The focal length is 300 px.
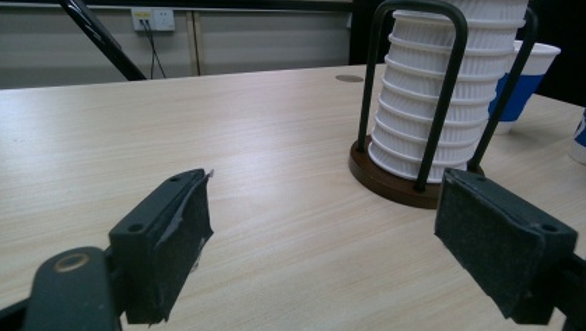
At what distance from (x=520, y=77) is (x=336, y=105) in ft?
0.643

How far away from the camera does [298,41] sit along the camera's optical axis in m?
1.710

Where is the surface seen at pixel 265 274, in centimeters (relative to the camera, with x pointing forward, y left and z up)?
(16.1, 1.5, -5.8)

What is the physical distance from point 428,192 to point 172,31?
1.535m

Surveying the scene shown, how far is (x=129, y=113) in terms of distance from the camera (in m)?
0.343

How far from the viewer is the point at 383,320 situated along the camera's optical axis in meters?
0.141

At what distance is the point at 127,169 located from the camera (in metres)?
0.243

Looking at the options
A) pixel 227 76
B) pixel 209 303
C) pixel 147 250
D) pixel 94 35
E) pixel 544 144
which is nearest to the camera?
pixel 147 250

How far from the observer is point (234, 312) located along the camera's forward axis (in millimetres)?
142

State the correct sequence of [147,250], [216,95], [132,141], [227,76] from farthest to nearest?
[227,76] → [216,95] → [132,141] → [147,250]

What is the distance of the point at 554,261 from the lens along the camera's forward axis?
61mm

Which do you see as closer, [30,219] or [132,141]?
[30,219]

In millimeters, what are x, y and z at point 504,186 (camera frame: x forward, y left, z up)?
(247, -173, -17)

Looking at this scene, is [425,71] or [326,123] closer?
[425,71]

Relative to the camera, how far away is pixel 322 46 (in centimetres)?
178.9

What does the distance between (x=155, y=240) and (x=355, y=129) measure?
0.293 meters

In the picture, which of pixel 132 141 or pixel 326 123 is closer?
pixel 132 141

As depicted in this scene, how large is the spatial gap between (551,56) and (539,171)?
112 millimetres

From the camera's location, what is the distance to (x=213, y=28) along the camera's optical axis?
1502 mm

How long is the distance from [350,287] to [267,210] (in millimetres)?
76

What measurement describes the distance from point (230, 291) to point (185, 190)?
0.294 ft

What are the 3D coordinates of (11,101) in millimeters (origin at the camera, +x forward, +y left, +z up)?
(361, 337, 77)

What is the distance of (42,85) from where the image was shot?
4.251ft
